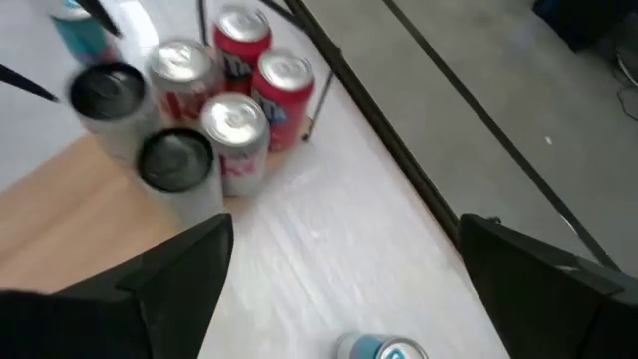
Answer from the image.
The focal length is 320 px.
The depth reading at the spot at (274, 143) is 40 cm.
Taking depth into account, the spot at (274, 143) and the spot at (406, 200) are 21 cm apart.
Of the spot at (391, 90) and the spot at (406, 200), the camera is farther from the spot at (391, 90).
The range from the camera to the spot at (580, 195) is 167 cm.
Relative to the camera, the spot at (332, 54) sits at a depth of 56 cm.
